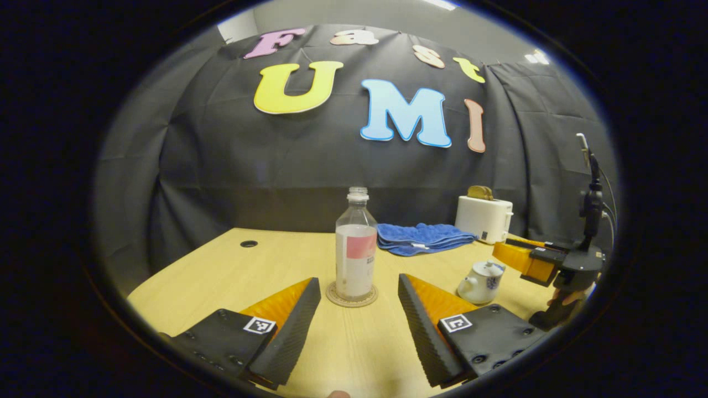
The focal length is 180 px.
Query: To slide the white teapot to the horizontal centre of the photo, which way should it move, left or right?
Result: Left
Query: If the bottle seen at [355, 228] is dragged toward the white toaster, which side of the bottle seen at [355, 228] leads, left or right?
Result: Right
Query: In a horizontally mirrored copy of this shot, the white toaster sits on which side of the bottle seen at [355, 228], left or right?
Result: Left
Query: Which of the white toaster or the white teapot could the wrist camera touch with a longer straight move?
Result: The white toaster
